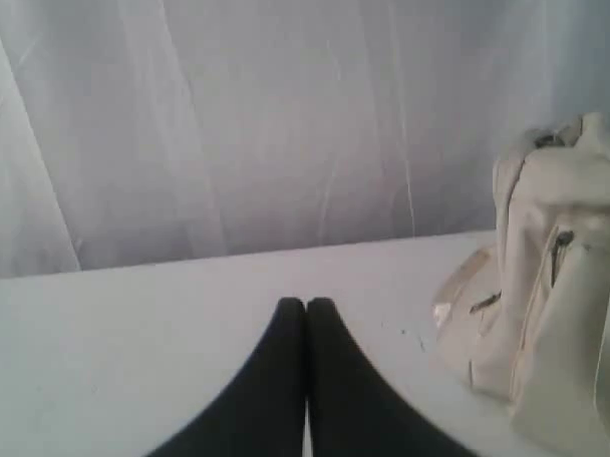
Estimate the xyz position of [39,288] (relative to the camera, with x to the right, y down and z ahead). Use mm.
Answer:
(-399, 89, 750)

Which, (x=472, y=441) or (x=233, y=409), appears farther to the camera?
(x=472, y=441)

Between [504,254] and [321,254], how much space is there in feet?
1.241

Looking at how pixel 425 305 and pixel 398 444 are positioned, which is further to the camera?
pixel 425 305

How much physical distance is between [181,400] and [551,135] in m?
0.407

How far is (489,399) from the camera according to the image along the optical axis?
43.2 cm

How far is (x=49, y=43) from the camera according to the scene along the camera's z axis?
0.723m

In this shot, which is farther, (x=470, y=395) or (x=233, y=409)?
(x=470, y=395)

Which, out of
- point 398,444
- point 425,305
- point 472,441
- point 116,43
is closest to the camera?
point 398,444

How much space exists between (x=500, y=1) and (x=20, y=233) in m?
0.836

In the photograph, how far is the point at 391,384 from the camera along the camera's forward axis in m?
0.464

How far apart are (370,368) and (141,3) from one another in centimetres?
73.5

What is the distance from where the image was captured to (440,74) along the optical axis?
699 mm

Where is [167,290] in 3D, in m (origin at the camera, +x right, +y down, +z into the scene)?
(-0.192, 0.085, 0.692)

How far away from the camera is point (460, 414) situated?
1.387 ft

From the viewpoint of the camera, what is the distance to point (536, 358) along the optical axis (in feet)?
1.208

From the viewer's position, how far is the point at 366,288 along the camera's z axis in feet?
2.094

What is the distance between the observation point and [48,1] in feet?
2.286

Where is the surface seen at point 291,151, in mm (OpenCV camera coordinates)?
(-21, -120, 767)

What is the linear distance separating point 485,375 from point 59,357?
44.9cm

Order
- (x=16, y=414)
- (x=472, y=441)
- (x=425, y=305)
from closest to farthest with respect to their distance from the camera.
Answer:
(x=472, y=441), (x=16, y=414), (x=425, y=305)

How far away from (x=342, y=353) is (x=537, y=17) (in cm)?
71.0

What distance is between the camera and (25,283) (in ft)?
2.535
